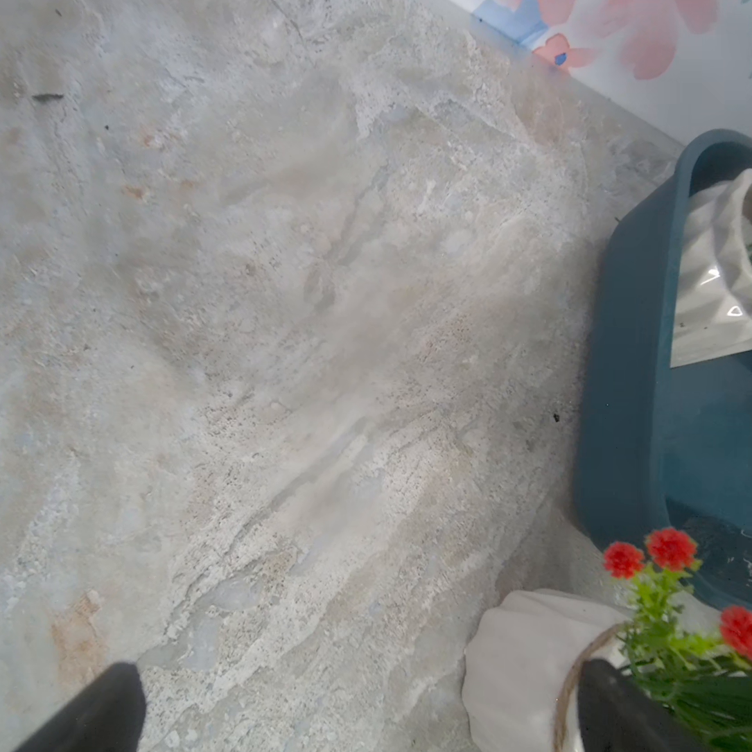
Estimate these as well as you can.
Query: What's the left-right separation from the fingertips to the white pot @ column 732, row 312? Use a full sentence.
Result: Taken left-right from the claw, the white pot @ column 732, row 312 is located 199 mm to the right.
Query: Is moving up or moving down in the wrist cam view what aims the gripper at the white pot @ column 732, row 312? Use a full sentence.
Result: Pointing the TCP at the white pot @ column 732, row 312 means moving it in the image up.
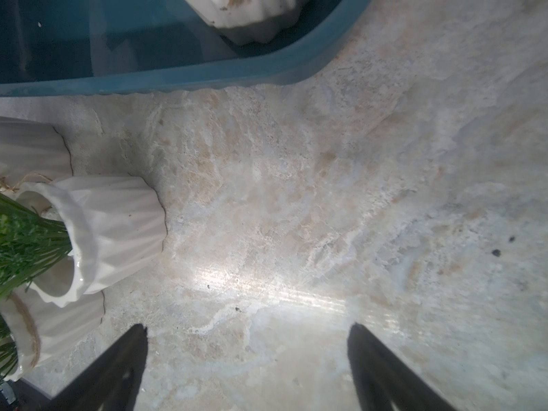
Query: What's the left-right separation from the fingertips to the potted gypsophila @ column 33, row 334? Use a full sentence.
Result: Taken left-right from the claw, the potted gypsophila @ column 33, row 334 is located 208 mm to the left.
